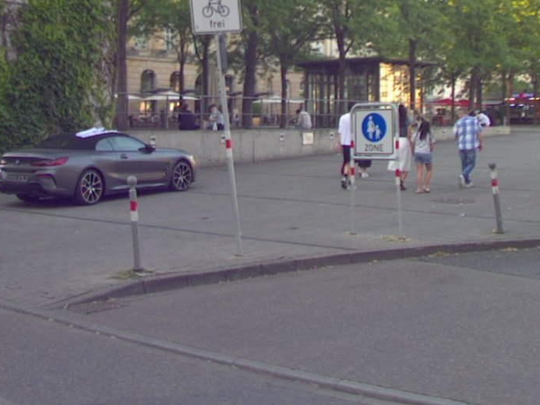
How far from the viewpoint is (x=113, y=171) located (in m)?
14.8

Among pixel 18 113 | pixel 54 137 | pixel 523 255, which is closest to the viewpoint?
pixel 523 255

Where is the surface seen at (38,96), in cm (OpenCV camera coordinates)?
(-543, -238, 1760)

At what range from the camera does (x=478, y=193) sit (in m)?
16.5

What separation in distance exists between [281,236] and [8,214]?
18.5 ft

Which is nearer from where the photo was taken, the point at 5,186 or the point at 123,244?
the point at 123,244

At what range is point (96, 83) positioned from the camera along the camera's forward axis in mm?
19108

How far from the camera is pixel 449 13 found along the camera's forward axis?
38135mm

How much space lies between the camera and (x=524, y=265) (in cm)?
930

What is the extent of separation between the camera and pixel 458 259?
9.51 m

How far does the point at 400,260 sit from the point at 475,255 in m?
1.16

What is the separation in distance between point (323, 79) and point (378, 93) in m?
4.07

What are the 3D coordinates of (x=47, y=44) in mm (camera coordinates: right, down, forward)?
(-5274, -3611, 17697)

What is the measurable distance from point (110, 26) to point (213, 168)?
17.9 ft

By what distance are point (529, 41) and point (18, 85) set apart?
108ft

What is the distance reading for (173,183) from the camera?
54.7 feet

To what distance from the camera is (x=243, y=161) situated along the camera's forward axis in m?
23.9

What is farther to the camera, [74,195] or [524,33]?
[524,33]

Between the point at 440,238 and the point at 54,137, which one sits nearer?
the point at 440,238

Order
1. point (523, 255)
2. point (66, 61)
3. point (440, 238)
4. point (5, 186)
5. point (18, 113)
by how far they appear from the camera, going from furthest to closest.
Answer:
point (66, 61) → point (18, 113) → point (5, 186) → point (440, 238) → point (523, 255)

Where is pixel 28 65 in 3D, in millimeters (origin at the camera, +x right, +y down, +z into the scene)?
(-5619, -3067, 17369)

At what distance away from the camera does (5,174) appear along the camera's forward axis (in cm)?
1418

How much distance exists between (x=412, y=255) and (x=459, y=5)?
96.5ft
